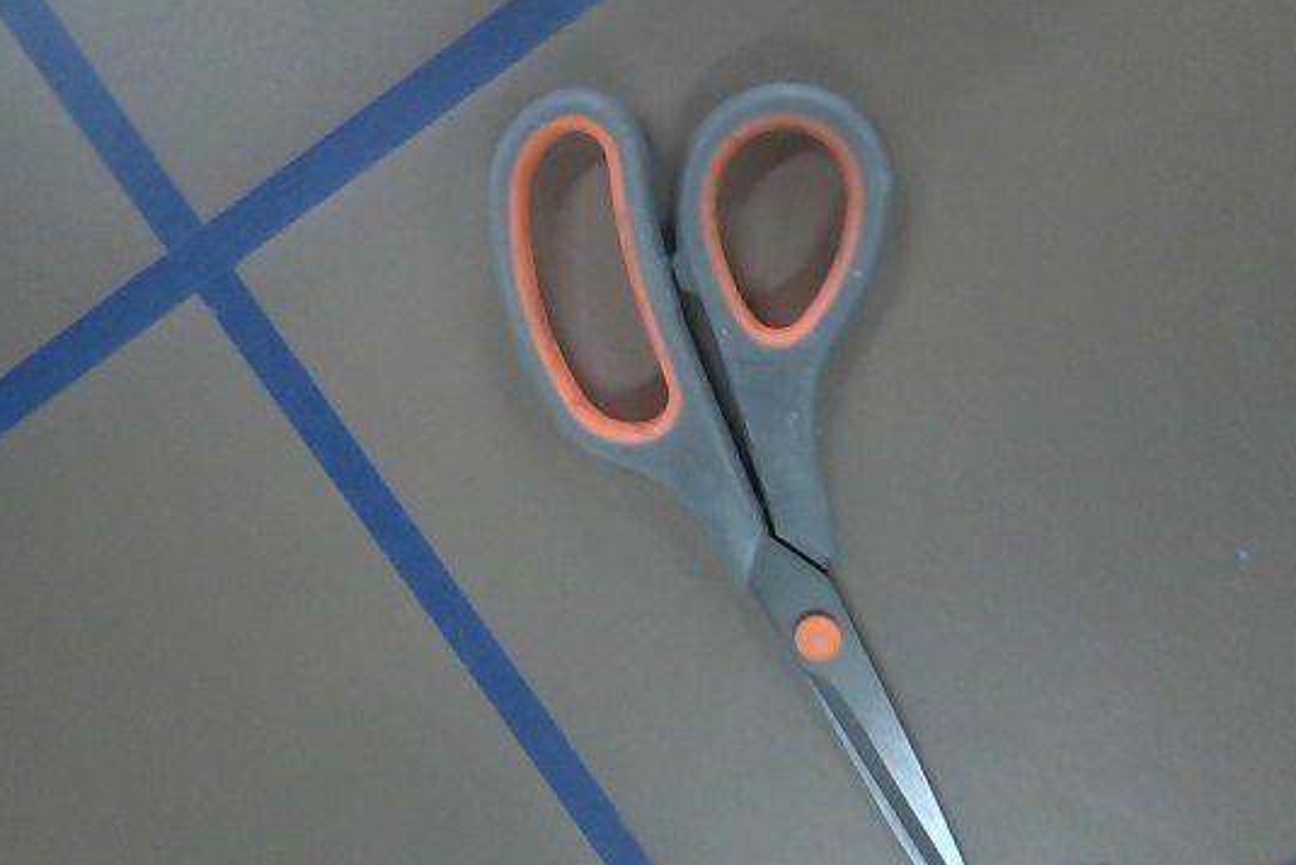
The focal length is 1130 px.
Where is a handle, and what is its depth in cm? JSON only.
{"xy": [681, 447], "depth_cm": 22.7}
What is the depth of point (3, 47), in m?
0.231
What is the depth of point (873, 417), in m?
0.231
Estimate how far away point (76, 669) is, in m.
0.267
